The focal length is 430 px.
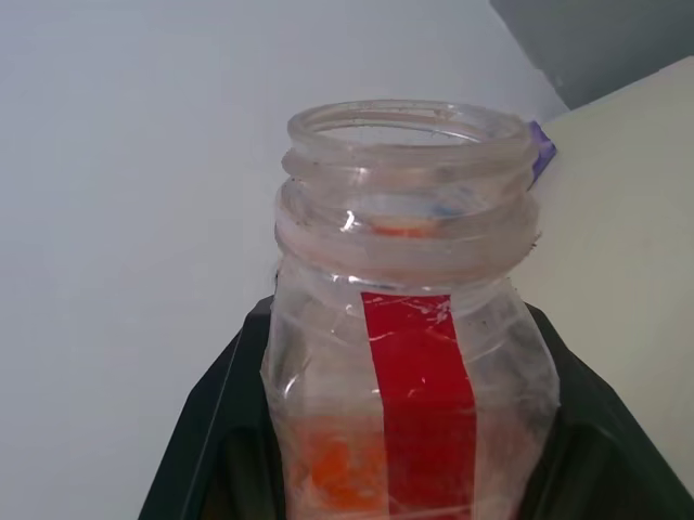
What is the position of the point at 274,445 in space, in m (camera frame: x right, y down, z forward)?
(-0.011, 0.027, 0.063)

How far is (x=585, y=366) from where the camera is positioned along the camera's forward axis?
71mm

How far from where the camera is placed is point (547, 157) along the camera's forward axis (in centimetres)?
62.8

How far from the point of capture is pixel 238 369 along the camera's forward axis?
6.6 cm

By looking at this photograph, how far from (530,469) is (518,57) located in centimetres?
86.7

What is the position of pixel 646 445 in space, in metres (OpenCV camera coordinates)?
(0.044, 0.027, 0.063)

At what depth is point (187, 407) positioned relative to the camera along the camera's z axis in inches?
2.48

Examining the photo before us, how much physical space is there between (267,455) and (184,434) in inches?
0.47

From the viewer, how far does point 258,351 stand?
6.9 centimetres

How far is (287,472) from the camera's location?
0.065 meters

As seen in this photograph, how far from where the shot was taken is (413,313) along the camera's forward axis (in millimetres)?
66

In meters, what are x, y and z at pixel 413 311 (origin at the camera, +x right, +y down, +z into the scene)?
(0.010, 0.008, 0.066)

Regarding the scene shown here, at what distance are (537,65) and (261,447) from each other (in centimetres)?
90.5

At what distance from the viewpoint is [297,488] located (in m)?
0.065

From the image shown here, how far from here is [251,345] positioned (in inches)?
2.78
